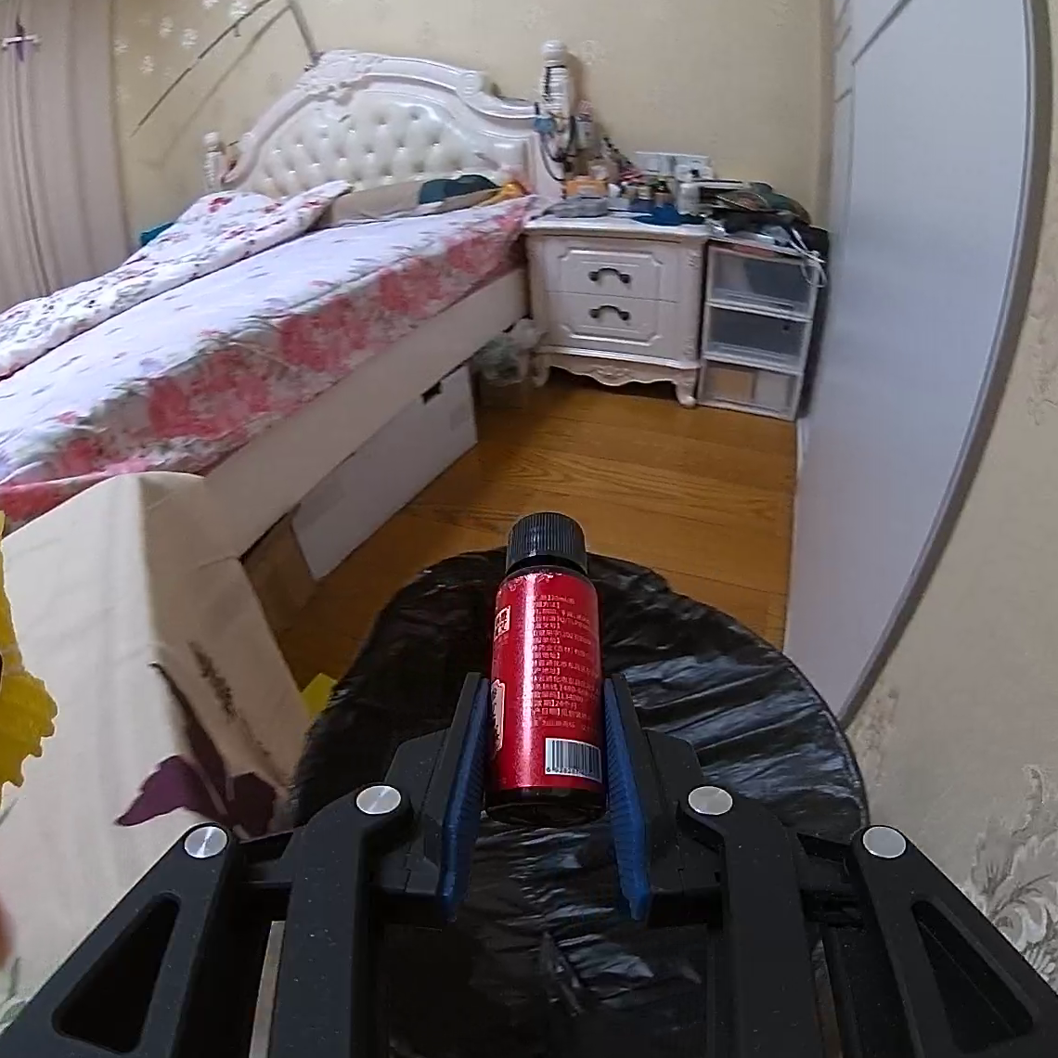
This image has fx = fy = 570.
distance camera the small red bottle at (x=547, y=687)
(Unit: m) 0.107 metres
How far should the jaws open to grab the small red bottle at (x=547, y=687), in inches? 0.9 inches
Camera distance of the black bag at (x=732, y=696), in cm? 28.5 centimetres
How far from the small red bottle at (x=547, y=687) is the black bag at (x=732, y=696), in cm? 20.9 centimetres
